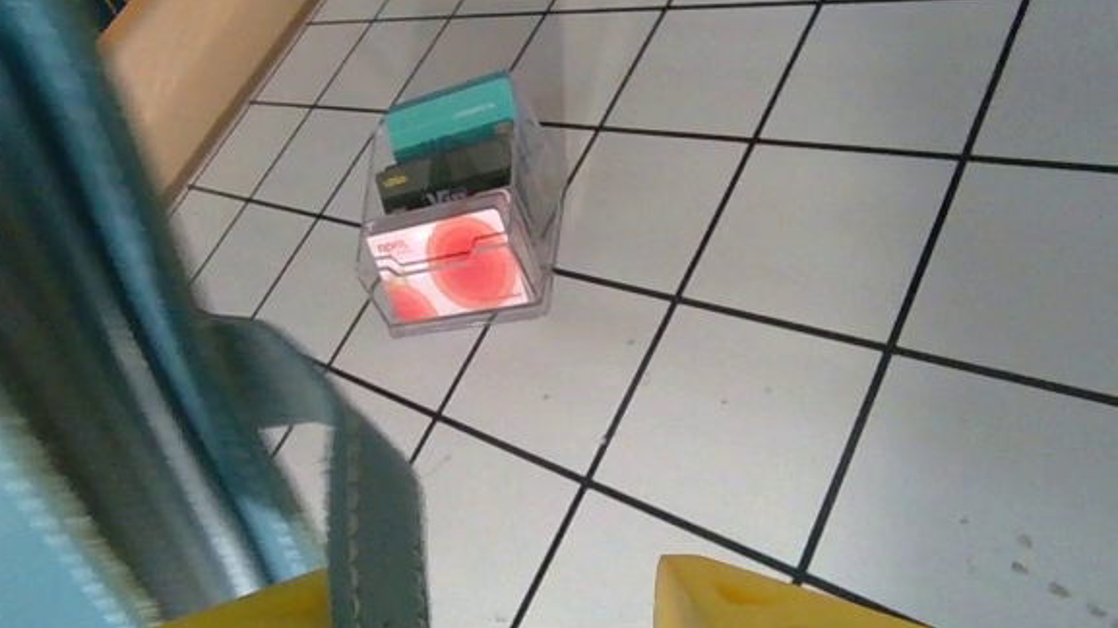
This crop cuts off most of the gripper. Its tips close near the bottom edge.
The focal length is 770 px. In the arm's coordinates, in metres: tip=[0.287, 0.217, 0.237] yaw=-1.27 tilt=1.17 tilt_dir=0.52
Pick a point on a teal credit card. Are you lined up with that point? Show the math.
Teal credit card: pixel (473, 113)
Going straight down, the gripper lands at: (514, 598)
Error right in the image ≈ -0.096 m
Error up in the image ≈ 0.323 m
Image right, in the arm's axes = (cos(yaw), sin(yaw)) = (cos(-1.27), sin(-1.27)) = (0.296, -0.955)
Image up, in the arm's axes = (-sin(yaw), cos(yaw)) = (0.955, 0.296)
Move = error right × image right + error up × image up = -0.096 × (0.296, -0.955) + 0.323 × (0.955, 0.296) = (0.280, 0.187) m
New position = tip + move = (0.287, 0.217) + (0.280, 0.187) = (0.567, 0.404) m
Distance to move = √(0.280² + 0.187²) = 0.337 m
Lined up (within 0.02 m)? 0.337 ≥ 0.02, so no
